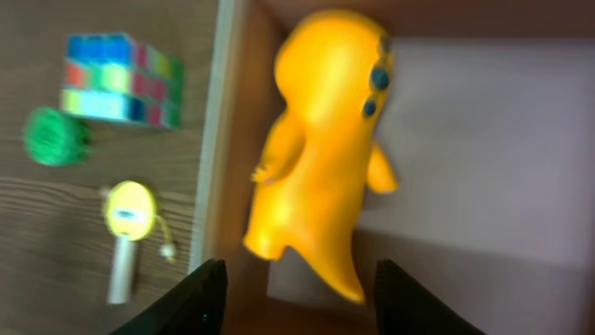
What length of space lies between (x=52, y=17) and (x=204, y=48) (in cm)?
19.2

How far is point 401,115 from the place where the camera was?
197mm

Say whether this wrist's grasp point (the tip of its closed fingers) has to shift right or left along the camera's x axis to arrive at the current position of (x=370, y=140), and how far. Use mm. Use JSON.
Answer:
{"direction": "right", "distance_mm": 42}

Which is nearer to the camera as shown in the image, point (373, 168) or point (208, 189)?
point (208, 189)

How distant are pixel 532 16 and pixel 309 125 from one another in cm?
12.4

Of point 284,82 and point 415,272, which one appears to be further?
point 415,272

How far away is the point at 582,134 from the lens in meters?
0.167

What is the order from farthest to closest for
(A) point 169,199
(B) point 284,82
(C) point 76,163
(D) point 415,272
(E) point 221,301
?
1. (C) point 76,163
2. (A) point 169,199
3. (D) point 415,272
4. (B) point 284,82
5. (E) point 221,301

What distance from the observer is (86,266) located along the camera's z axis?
28.7 centimetres

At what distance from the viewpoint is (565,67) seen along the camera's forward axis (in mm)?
169

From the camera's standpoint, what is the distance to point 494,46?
18.0 centimetres

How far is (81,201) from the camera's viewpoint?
0.952ft

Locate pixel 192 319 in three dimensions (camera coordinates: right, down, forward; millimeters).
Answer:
(-24, 36, 71)

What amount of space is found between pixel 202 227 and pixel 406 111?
5.66 inches

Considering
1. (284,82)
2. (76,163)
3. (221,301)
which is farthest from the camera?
(76,163)

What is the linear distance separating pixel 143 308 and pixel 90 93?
0.609ft

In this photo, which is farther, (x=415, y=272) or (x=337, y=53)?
(x=415, y=272)

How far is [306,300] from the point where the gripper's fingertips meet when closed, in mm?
138

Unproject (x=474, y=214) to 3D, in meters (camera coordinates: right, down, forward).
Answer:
(0.110, 0.029, 0.183)

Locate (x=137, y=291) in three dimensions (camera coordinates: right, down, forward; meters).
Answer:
(-0.141, 0.112, 0.267)

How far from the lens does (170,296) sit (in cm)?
6.8

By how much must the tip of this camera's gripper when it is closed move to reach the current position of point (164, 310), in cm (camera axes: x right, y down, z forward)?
(-2.7, -0.5, -3.3)

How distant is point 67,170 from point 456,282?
35.1 cm

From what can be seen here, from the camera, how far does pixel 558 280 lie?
0.170 metres

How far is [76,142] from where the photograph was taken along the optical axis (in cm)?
27.6

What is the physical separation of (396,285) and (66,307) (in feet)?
1.153

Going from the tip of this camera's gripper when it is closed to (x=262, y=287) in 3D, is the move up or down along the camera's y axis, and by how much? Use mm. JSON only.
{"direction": "down", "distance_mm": 52}
